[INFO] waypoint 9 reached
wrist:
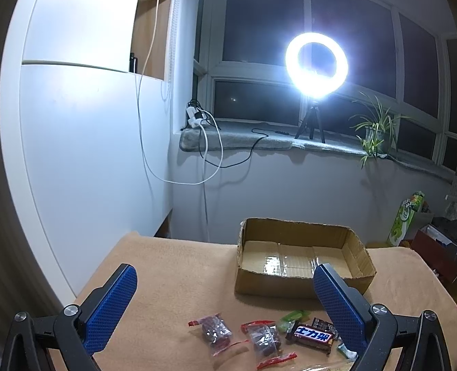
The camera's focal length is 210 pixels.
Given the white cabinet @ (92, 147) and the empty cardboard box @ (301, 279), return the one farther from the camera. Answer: white cabinet
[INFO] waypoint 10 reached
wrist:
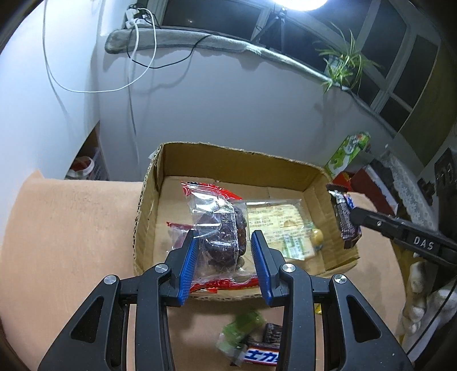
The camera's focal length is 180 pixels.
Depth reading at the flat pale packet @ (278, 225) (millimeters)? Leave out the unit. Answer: 193
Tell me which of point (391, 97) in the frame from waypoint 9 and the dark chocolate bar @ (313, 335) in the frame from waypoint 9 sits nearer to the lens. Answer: dark chocolate bar @ (313, 335) in the frame from waypoint 9
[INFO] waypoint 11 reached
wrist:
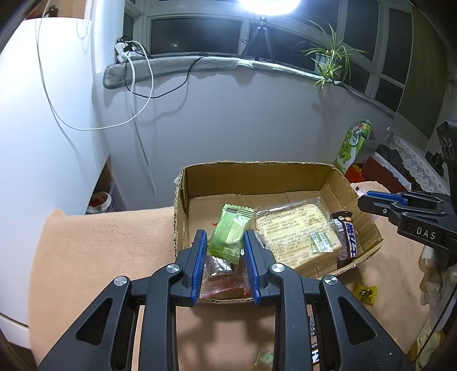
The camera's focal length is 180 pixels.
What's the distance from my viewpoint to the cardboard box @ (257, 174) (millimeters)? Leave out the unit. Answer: 257
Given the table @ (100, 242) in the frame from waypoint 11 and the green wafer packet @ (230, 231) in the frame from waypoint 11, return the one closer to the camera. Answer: green wafer packet
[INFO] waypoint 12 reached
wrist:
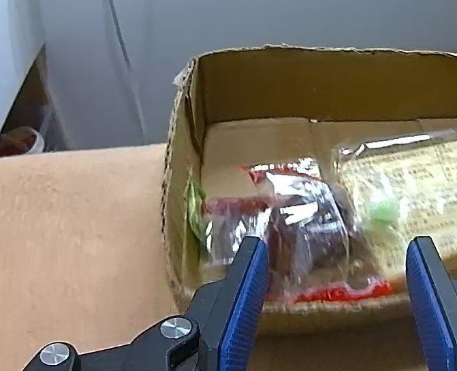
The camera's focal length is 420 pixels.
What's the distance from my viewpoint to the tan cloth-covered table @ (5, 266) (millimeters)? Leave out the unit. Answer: 239
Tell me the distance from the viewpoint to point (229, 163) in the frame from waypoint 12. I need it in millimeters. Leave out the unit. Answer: 278
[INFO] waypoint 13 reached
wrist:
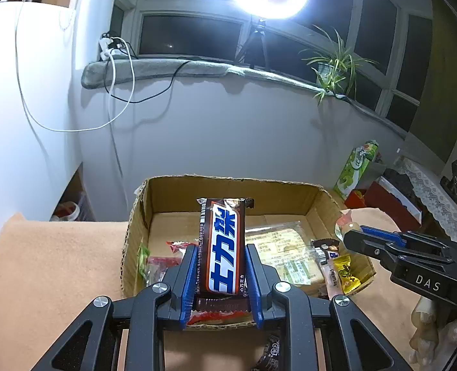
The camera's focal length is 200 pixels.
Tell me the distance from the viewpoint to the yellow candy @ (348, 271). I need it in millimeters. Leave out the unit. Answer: 188
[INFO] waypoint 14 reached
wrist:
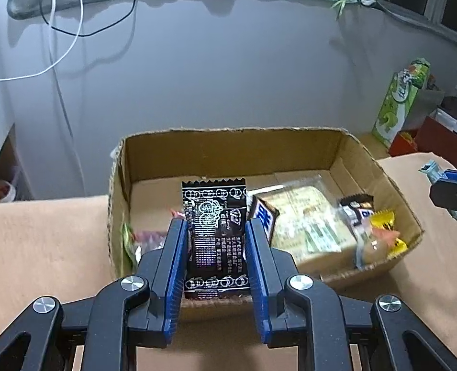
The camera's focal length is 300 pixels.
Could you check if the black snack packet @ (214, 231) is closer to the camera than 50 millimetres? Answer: No
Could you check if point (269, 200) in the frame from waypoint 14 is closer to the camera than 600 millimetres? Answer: Yes
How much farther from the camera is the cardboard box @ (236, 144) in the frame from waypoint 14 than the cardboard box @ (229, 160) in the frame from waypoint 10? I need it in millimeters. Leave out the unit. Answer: 69
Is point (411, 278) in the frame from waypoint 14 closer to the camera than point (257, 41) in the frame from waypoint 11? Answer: Yes
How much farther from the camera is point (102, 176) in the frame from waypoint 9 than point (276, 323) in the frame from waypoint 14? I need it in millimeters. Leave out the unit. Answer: 305
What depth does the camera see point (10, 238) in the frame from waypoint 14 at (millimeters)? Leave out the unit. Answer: 226
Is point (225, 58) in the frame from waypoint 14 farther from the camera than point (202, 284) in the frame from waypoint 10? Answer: Yes
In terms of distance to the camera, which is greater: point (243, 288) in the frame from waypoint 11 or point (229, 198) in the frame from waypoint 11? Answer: point (229, 198) in the frame from waypoint 11
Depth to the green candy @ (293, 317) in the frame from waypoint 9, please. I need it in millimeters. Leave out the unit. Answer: 273
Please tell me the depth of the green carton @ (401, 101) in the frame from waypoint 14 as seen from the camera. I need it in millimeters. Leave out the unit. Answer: 808
